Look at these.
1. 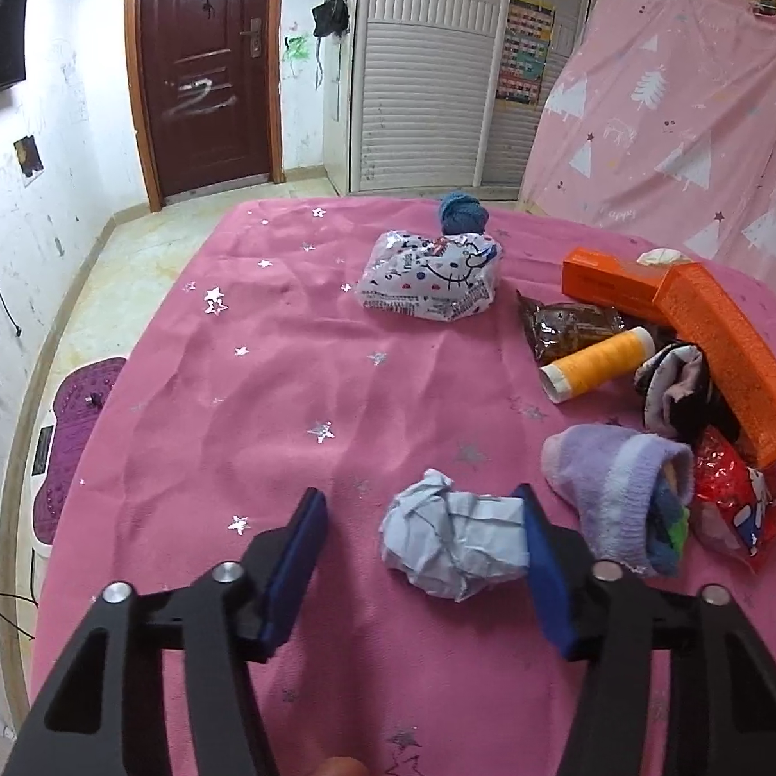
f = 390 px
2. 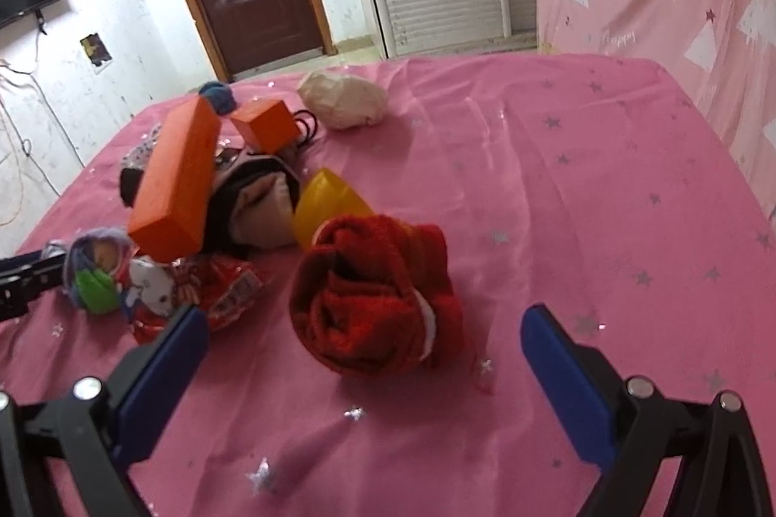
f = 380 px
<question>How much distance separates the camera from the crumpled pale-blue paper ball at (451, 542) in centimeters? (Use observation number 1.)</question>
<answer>About 9.9 cm from the camera.</answer>
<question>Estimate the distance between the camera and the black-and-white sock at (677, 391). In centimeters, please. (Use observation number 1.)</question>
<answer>Somewhere near 11.9 cm.</answer>
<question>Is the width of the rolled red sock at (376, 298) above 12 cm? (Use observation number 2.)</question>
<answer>No</answer>
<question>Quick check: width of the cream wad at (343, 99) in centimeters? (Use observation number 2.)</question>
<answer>Approximately 3.7 cm.</answer>
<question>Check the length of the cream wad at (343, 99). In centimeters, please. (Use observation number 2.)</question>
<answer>I'd say 5.6 cm.</answer>
